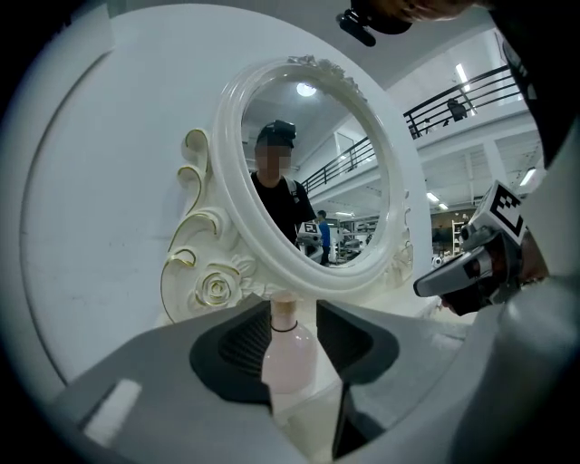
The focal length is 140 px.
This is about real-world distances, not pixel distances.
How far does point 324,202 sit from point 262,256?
162.84 inches

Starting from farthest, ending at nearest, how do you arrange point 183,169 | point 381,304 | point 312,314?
point 381,304, point 312,314, point 183,169

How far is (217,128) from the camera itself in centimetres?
16.0

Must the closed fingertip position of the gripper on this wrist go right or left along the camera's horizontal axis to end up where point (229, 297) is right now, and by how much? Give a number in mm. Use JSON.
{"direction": "left", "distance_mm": 84}

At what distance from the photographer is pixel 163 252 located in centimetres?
14.2

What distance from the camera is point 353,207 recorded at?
157.99 inches

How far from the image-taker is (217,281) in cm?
15.1

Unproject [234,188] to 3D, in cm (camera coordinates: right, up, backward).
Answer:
(-7.5, 6.0, -17.0)

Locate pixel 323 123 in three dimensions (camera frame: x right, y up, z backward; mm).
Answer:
(889, 3036, -3139)

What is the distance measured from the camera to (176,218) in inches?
5.91

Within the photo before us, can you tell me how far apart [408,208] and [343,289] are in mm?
376

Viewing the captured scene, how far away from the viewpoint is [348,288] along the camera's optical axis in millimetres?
247

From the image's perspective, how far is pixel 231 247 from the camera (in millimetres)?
173

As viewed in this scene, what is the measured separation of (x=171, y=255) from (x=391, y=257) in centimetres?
46.3

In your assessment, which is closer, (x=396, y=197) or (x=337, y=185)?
(x=396, y=197)

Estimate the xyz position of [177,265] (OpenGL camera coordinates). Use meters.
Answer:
(-0.144, -0.042, -0.142)

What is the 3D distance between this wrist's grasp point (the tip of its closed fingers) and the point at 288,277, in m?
0.089

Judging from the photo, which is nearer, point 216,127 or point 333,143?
point 216,127

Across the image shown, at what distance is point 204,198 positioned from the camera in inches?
6.33

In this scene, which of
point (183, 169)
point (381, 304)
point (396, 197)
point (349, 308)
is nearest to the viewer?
point (349, 308)

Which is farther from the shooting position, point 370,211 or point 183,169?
point 370,211

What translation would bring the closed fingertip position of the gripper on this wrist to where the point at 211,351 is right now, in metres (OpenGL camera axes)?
(-0.035, 0.012, 0.075)

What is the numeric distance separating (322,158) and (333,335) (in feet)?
15.784

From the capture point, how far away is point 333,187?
3672 millimetres

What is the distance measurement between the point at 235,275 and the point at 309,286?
115 millimetres

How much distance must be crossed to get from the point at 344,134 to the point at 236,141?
469.2cm

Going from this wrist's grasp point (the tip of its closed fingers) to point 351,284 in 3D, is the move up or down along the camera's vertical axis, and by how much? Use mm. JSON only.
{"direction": "down", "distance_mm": 48}
